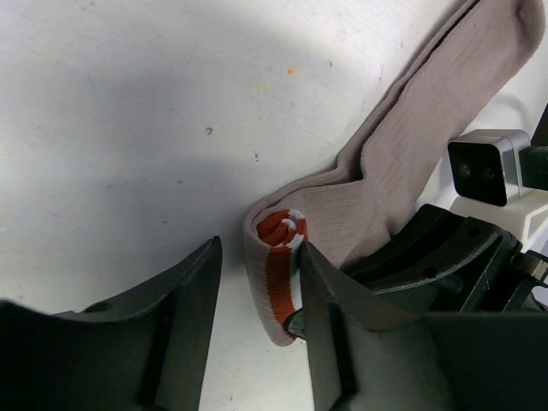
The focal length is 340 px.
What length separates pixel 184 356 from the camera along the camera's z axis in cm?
8.9

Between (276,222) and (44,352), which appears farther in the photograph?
(276,222)

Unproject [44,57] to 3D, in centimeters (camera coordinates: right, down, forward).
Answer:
(-6.4, -4.2, 9.3)

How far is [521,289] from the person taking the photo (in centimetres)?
17.4

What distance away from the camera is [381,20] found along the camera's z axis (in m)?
0.16

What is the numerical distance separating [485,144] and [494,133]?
0.01 m

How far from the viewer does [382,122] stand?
18.4cm

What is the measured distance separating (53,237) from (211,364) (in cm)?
11.1

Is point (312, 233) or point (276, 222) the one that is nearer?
point (276, 222)

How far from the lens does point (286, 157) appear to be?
15.7 cm

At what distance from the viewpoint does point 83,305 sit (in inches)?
5.03

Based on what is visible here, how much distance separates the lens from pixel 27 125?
97 mm

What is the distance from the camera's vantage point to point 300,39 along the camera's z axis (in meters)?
0.14

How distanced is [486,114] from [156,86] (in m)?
0.24

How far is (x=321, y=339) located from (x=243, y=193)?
0.279 feet

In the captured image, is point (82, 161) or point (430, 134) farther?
point (430, 134)

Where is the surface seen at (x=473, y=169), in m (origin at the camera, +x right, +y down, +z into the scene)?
(0.128, -0.024, 0.212)

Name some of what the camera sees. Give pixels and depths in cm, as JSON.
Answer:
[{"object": "small coil", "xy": [279, 274], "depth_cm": 14.6}]
